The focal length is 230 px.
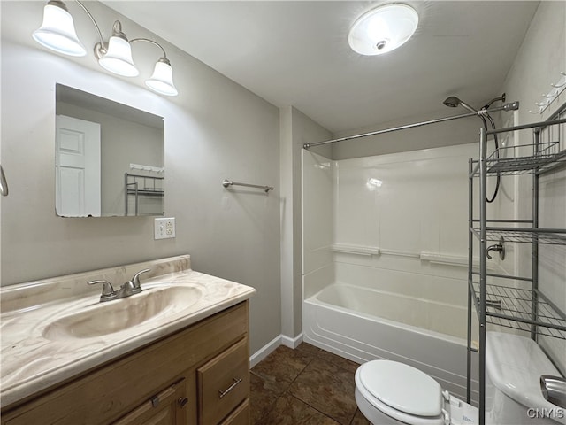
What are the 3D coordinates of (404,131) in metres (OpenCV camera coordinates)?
(1.33, -0.88, 2.46)

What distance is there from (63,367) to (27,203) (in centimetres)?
71

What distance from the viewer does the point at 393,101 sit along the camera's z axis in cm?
205

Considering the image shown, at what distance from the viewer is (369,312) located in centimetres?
253

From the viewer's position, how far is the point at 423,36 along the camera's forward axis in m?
1.28

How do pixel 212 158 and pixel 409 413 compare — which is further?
pixel 212 158

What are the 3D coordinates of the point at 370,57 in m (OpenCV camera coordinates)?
(0.56, -1.00, 1.46)

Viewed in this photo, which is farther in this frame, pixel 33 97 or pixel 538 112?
pixel 538 112

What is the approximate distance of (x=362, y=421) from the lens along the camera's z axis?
137 centimetres

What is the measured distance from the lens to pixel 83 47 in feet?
3.21

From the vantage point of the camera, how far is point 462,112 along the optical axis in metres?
2.16

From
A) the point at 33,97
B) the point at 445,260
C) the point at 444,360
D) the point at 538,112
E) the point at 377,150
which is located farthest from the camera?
the point at 377,150

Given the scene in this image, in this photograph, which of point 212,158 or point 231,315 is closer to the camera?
point 231,315

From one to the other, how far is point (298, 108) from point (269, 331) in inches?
82.6

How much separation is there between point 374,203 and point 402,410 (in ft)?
6.33

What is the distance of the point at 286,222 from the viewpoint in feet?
7.01

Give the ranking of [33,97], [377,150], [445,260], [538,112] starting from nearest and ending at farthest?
[33,97] < [538,112] < [445,260] < [377,150]

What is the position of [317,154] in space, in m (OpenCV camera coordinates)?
(0.38, -0.64, 2.48)

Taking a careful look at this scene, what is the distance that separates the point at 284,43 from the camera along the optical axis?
135cm

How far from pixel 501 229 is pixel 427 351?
131cm

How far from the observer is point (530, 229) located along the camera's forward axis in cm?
66

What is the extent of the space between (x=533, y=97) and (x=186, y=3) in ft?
5.93

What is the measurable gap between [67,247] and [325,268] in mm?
2248
